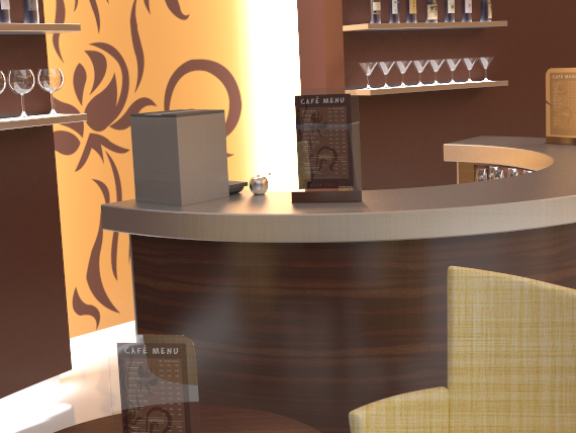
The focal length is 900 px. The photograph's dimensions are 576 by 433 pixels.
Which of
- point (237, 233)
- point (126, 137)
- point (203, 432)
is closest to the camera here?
point (203, 432)

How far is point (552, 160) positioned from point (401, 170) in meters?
2.08

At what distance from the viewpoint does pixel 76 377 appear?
481cm

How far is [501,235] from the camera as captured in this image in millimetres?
3132

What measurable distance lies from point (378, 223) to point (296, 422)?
2.86ft

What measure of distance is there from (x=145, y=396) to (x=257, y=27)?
4619 mm

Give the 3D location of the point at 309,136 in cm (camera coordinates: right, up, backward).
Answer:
(8, 29, -324)

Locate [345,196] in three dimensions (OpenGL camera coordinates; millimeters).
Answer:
(208, 72, -3257)

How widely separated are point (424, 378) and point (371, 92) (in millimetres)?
2920

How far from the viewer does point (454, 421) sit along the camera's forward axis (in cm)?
255

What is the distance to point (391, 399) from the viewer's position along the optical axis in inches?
98.9

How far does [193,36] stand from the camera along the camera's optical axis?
19.6ft

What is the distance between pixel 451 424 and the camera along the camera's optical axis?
8.38 feet

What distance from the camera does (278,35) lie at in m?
6.50

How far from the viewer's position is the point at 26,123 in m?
3.99

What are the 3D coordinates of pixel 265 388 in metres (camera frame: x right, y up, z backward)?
(-0.08, -0.62, -3.24)

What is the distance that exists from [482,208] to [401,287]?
39cm

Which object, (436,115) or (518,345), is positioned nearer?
(518,345)

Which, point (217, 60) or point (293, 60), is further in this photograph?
point (293, 60)

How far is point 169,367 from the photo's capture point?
2.05 m

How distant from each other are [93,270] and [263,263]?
106 inches

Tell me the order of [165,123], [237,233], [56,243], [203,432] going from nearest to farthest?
[203,432], [237,233], [165,123], [56,243]

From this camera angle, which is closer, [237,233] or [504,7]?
[237,233]
